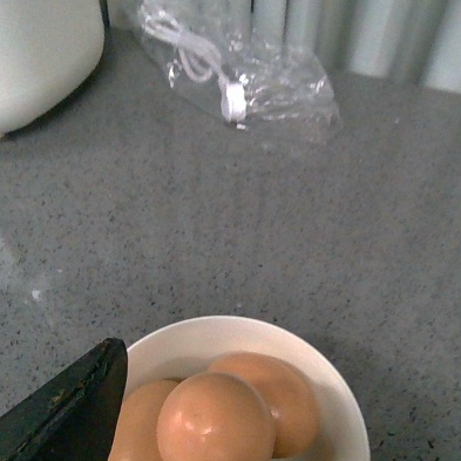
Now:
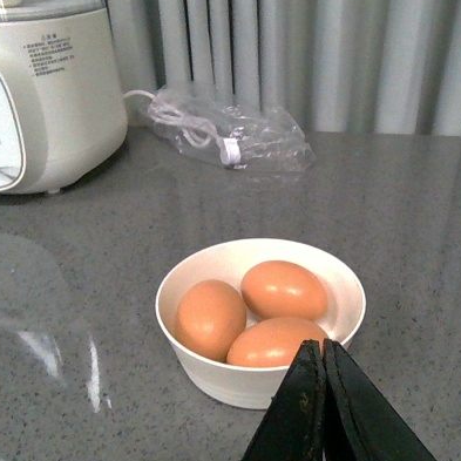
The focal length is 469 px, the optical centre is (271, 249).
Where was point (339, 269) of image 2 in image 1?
[344, 400]
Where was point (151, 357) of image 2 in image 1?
out of view
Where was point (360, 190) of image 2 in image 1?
[392, 188]
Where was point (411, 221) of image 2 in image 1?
[449, 254]
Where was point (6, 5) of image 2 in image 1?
out of view
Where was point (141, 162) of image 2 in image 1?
[119, 96]
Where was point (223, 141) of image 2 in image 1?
[226, 87]
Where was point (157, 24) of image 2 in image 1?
out of view
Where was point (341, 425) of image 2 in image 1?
on the gripper
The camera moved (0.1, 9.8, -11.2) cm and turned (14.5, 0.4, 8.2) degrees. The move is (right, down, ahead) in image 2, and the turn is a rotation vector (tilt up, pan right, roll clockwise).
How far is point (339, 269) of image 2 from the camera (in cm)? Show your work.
Same point in image 1: (344, 400)
Lens distortion: small
Without the rotation = (344, 400) rotated by (-14.5, -0.4, -8.2) degrees = (382, 531)
Shift in y = 531 - 269 = 262 px
Pixels from centre = 531 - 249 = 282 px
Depth = (focal length × move down - pixels from centre × move ahead) / shift = (469 × 9.8 - 282 × (-11.2)) / 262 = (4596.2 - (-3158.4)) / 262 = 7754.6 / 262 = 29.6 cm
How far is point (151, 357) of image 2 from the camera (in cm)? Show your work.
Same point in image 1: out of view, so can't triangulate
Depth ≈ 29.2 cm
